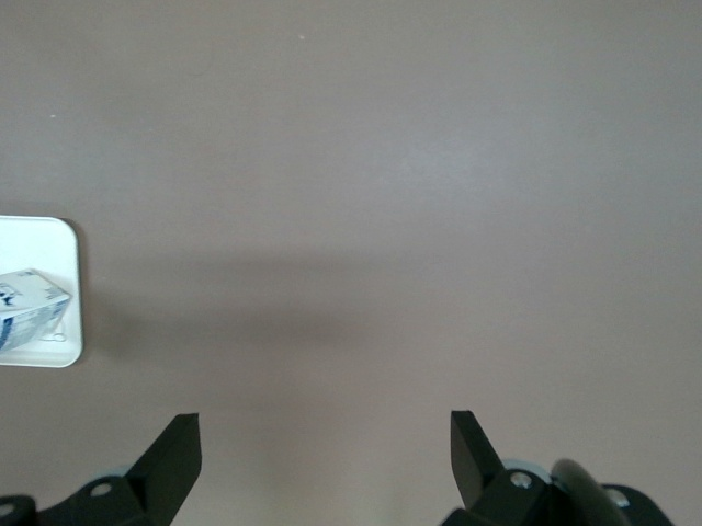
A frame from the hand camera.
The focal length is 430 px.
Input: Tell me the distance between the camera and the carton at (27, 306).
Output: The camera is separated from the carton at (27, 306) by 541 mm.
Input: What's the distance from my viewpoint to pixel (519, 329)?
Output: The camera sees pixel (519, 329) at a depth of 587 mm.
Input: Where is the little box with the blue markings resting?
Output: On the white tray
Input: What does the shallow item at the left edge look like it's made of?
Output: Probably white plastic
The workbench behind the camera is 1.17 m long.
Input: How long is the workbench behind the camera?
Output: 1.17 m
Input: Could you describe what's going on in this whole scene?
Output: A camera looks down on a mostly empty, plain greyish-beige surface. At the left edge, partly cut off, is a white tray holding a small white box with blue printing. Two black gripper fingers reach in from the bottom, with nothing between them.
